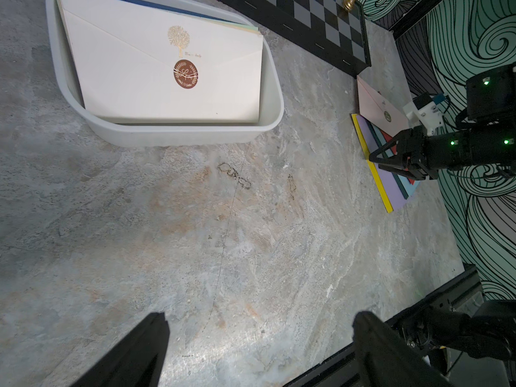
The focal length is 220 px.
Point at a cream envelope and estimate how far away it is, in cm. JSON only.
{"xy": [164, 66], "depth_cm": 25.1}
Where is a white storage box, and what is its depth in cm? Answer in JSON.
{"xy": [160, 134], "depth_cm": 24.0}
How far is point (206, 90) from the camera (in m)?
0.282
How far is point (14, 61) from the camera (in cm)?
22.4
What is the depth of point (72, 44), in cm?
20.8
